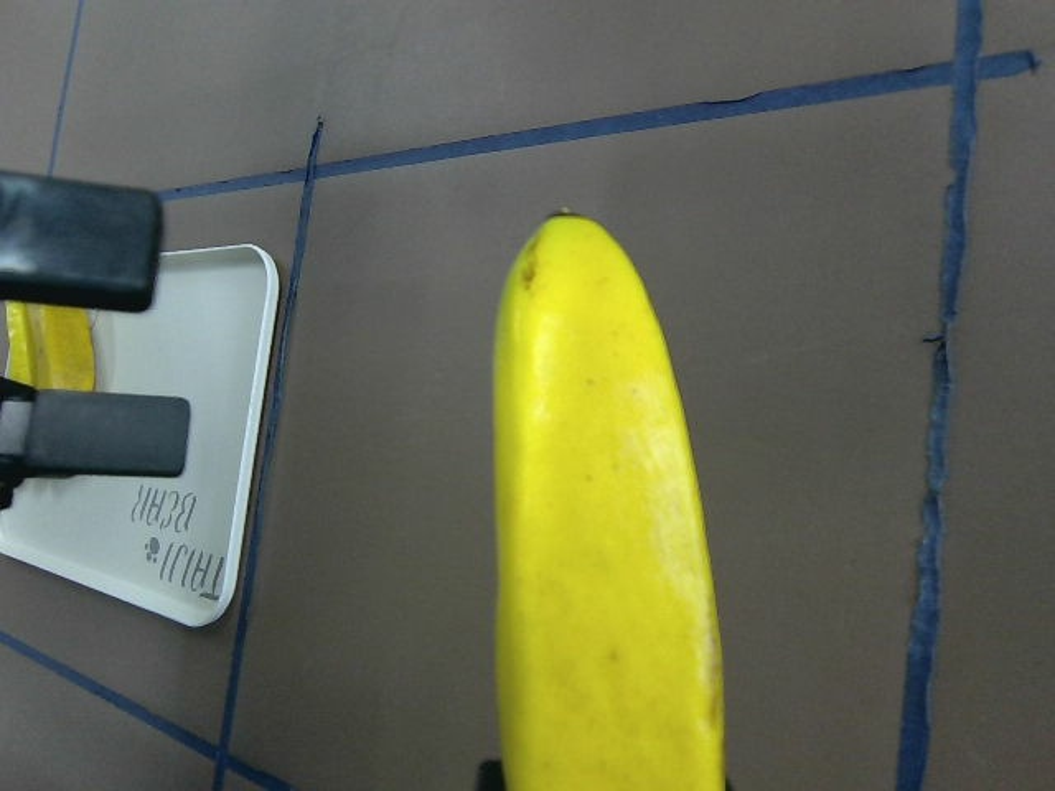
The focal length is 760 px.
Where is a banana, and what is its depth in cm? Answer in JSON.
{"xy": [610, 651], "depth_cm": 11.1}
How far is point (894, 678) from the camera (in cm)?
29.5
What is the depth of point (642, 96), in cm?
39.3
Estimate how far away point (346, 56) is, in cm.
53.0
